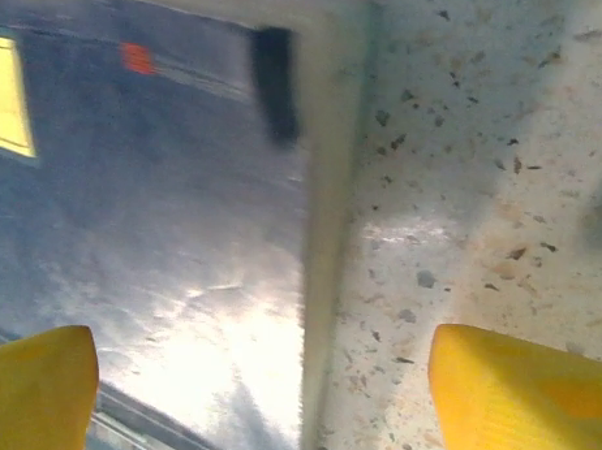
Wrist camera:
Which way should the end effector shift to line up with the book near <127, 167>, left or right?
left

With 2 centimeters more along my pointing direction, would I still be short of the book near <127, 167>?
yep

